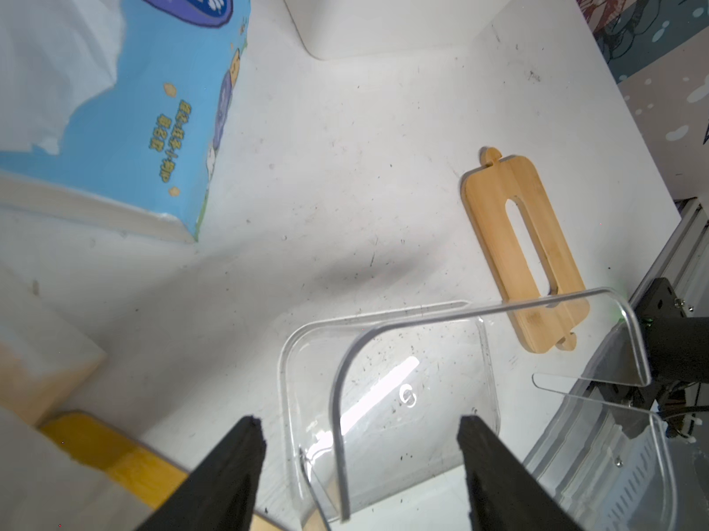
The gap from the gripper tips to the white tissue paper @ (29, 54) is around 6.4 inches.
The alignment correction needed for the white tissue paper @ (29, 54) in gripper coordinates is 4.5 inches to the left and 4.0 inches up.
